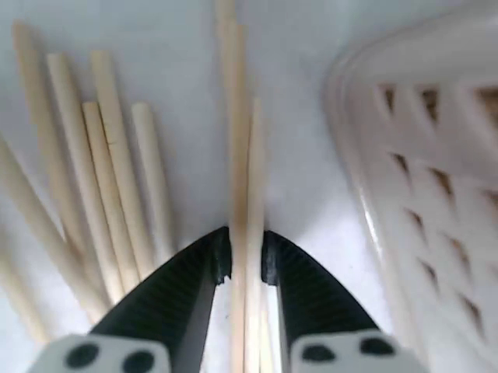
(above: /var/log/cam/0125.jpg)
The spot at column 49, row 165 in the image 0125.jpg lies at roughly 12.9 centimeters from the camera.
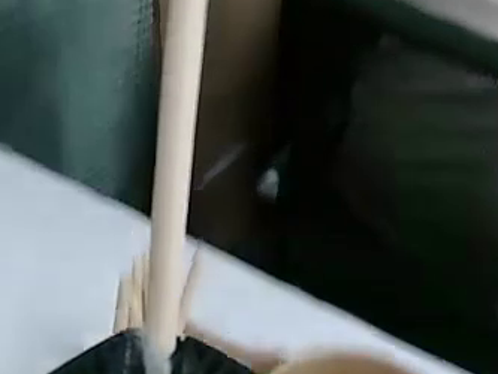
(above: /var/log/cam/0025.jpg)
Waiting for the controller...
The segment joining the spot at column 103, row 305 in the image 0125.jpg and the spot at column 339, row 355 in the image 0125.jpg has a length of 11.3 centimeters.
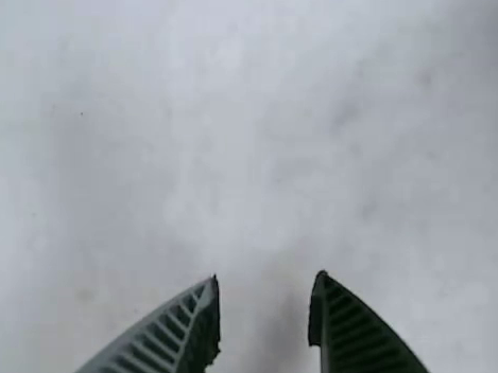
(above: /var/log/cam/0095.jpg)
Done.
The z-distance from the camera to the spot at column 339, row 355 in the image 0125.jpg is 7.5 centimeters.
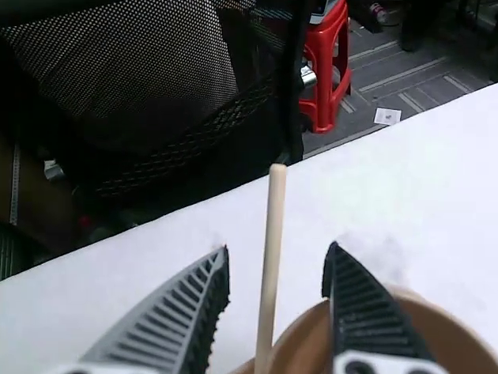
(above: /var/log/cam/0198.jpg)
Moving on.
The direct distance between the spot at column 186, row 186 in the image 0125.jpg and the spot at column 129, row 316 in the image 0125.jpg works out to 5.9 centimeters.
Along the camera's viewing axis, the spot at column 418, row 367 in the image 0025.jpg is 49.9 centimeters out.
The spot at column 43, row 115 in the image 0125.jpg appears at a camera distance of 12.3 centimeters.
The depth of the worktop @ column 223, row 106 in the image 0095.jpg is 15.8 centimeters.
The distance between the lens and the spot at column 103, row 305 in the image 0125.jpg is 15.0 centimeters.
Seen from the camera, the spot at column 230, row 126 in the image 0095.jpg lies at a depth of 15.6 centimeters.
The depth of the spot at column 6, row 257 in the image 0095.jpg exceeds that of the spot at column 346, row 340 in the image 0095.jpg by 6.7 centimeters.
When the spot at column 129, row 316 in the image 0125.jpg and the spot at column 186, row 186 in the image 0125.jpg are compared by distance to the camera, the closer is the spot at column 129, row 316 in the image 0125.jpg.
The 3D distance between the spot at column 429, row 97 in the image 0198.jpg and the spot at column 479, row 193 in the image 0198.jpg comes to 124.0 centimeters.
